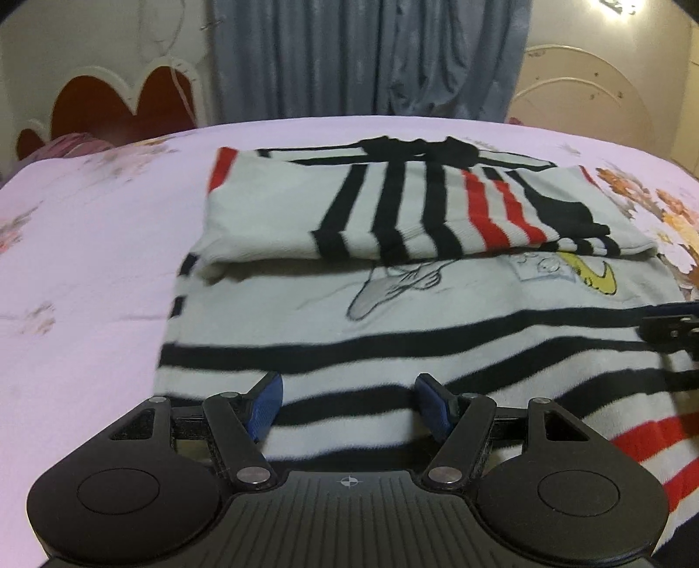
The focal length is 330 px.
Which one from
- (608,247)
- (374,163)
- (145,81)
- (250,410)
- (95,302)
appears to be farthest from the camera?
(145,81)

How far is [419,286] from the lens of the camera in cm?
19.9

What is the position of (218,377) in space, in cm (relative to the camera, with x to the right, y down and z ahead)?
(-6.7, 3.8, 15.2)

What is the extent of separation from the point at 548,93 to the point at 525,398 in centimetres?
191.4

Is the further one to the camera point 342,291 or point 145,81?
point 145,81

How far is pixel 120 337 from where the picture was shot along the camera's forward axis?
0.170 m

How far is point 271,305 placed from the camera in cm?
18.8

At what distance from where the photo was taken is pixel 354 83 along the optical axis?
4.025 feet

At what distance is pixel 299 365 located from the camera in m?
0.160

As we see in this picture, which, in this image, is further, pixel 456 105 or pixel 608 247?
pixel 456 105

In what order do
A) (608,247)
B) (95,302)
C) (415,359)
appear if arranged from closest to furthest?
(415,359)
(95,302)
(608,247)

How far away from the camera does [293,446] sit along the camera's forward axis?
0.129 metres

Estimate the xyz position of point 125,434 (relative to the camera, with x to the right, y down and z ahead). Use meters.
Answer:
(-0.065, 0.038, 0.072)

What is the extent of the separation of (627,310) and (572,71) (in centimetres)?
191.8

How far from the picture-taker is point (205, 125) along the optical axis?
1.298 meters

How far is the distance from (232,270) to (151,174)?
269mm

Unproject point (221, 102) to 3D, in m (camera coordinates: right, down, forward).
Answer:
(-0.602, -0.932, 1.217)

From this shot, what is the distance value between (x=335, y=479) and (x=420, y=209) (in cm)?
21.3

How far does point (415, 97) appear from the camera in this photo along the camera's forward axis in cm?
126.2

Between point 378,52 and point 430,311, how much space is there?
4.813 ft

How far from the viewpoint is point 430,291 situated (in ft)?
0.642

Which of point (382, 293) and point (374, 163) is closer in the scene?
point (382, 293)

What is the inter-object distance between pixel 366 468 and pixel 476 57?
5.253 ft
